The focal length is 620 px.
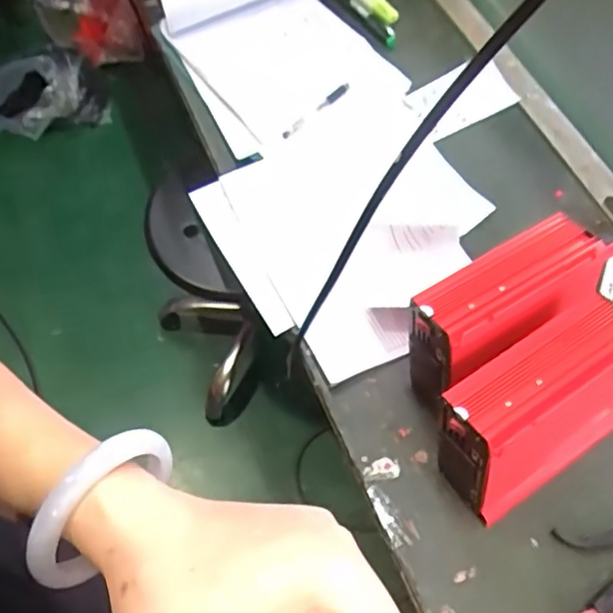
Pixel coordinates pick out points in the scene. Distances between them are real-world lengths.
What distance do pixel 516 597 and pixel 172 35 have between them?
79.4cm

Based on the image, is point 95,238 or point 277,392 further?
point 95,238

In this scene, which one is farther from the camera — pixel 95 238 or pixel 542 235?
pixel 95 238

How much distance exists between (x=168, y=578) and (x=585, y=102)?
30.34 inches

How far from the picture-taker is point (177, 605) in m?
0.220

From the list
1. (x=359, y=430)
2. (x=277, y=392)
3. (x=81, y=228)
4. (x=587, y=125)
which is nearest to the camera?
(x=359, y=430)

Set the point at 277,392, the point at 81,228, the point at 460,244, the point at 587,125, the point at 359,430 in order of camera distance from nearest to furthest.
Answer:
the point at 359,430, the point at 460,244, the point at 587,125, the point at 277,392, the point at 81,228

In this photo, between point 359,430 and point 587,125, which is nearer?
point 359,430

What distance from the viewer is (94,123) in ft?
5.543

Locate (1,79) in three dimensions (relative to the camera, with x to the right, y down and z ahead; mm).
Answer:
(-702, -523, 1432)

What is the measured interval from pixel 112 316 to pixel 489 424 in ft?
3.711

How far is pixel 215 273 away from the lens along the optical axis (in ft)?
3.407

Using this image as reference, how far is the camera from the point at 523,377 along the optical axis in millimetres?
494

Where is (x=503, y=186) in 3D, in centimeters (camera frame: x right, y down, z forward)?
(22.7, -13.9, 71.7)

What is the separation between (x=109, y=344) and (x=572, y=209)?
41.28 inches

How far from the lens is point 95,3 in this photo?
1490 millimetres

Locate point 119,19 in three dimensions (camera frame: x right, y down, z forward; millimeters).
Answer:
(-476, -730, 1584)

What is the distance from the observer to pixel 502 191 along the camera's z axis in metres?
0.716

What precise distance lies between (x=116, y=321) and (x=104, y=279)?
4.50 inches

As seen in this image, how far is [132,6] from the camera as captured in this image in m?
1.594

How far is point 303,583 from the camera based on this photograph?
223 millimetres

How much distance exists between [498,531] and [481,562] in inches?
1.28

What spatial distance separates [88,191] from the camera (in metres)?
1.509
